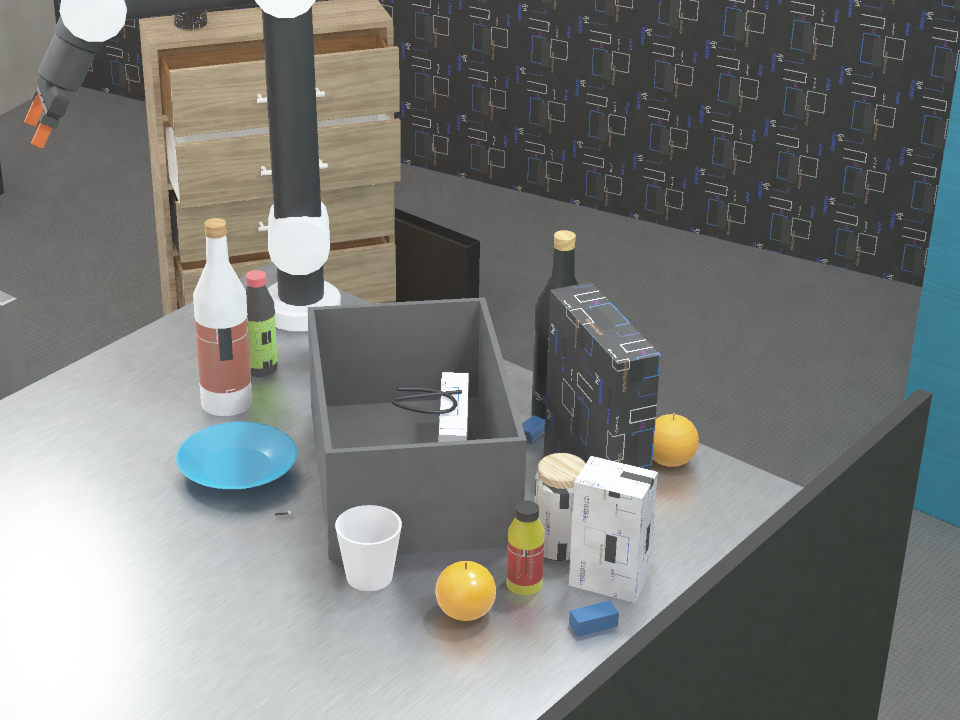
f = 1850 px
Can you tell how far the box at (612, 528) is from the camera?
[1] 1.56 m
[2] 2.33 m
2

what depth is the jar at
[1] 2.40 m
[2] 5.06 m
1

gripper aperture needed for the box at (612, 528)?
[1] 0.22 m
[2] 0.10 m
2

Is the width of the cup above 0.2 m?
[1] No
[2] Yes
1

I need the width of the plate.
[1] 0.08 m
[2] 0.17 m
2

